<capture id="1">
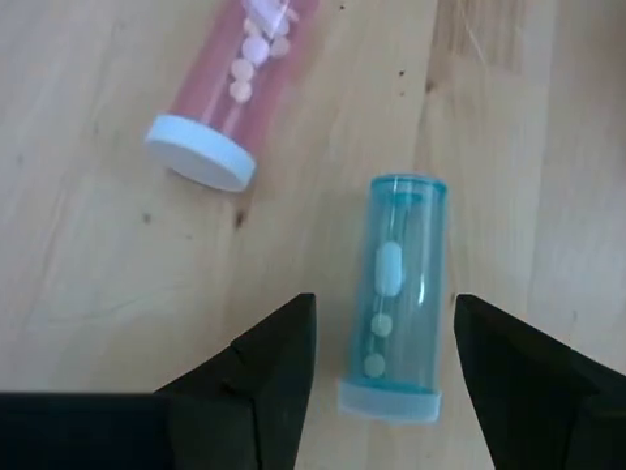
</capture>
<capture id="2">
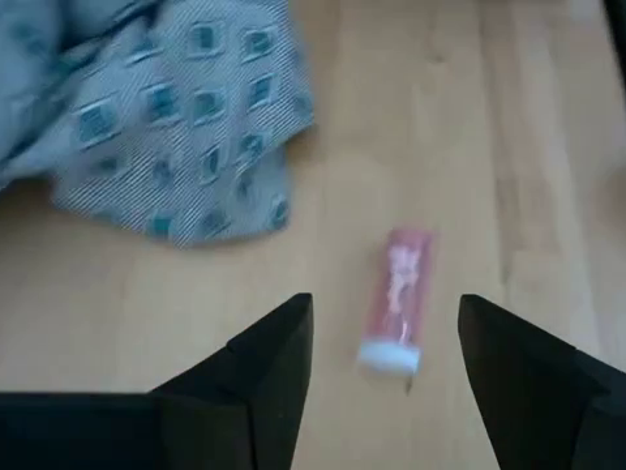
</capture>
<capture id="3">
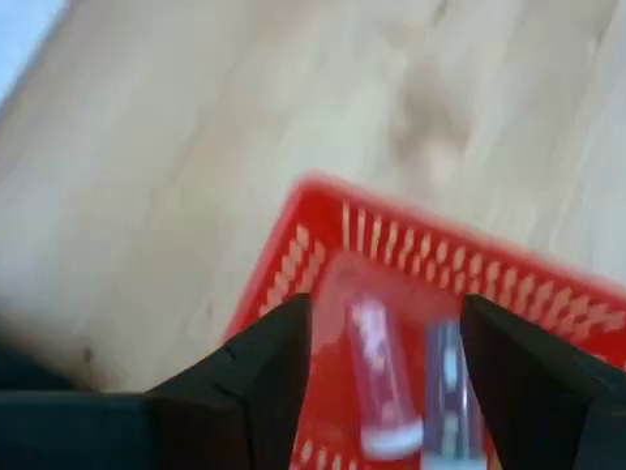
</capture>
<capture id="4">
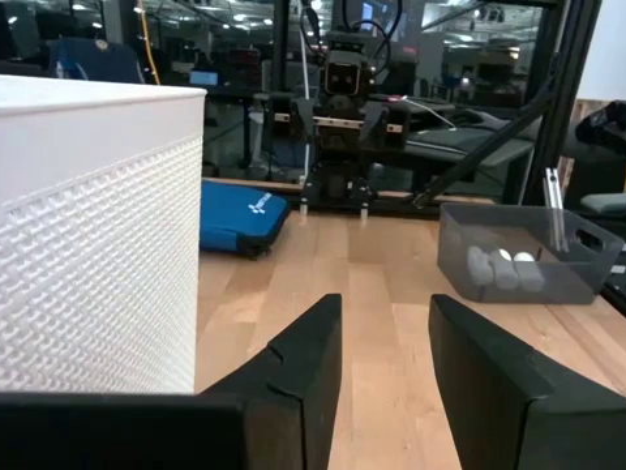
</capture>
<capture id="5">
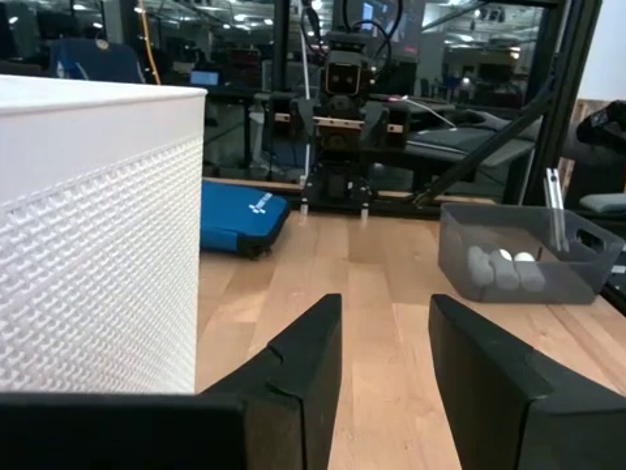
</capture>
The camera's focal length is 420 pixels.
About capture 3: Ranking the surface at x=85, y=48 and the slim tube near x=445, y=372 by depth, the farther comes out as the surface at x=85, y=48.
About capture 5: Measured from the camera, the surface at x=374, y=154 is 0.74 m away.
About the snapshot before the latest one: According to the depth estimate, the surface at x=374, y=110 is 0.69 m from the camera.
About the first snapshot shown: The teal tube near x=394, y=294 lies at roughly 0.11 m from the camera.
